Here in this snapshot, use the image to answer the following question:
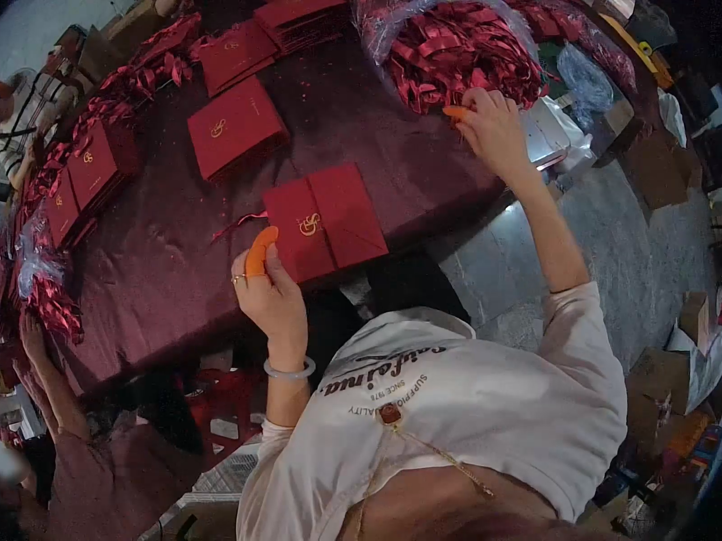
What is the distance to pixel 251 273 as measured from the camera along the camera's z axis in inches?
10.30

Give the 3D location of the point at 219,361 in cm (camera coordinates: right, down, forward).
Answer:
(-55.0, 35.9, 94.2)

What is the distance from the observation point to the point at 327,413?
251 mm

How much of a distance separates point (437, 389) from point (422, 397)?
0.016 meters

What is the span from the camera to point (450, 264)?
1134 mm

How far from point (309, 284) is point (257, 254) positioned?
23.06 inches

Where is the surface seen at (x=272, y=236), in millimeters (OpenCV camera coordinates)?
(-94, -36, 281)

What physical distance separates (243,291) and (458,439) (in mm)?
242

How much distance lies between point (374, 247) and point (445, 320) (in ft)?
0.784

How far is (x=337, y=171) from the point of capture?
14.79 inches

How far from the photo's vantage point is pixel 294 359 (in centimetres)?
30.7

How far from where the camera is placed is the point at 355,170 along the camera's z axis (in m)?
0.376

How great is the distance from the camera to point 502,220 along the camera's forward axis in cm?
113.2

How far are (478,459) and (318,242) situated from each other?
1.012 feet

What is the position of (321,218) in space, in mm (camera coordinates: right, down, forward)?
(-53, -71, 366)

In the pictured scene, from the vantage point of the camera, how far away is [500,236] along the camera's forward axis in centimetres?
112.1

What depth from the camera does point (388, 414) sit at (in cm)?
24.0

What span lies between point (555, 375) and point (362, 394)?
0.637 ft
